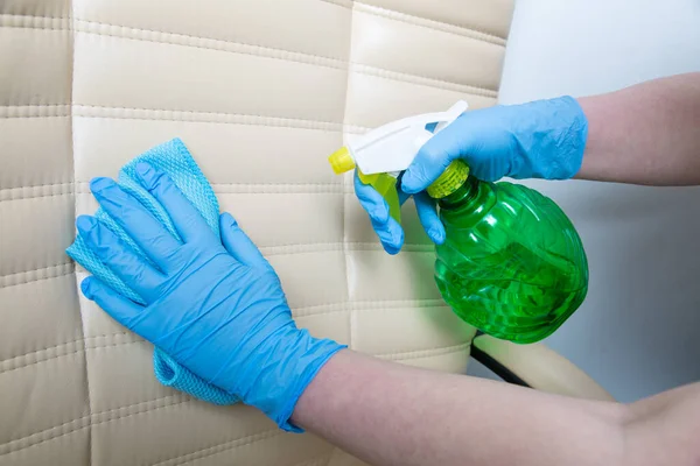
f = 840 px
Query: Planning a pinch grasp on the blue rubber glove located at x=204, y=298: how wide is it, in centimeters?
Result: roughly 9.8 cm
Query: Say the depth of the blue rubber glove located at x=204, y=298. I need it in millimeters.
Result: Roughly 589 mm.
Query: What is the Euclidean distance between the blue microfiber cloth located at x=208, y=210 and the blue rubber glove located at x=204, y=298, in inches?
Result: Around 2.7 in, point to point.
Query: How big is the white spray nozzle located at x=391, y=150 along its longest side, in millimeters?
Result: It's 106 mm long.
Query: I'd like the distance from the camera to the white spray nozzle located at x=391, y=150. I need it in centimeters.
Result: It's about 60.5 cm away.
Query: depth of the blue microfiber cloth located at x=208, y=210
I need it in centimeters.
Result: Somewhere near 61.8 cm.
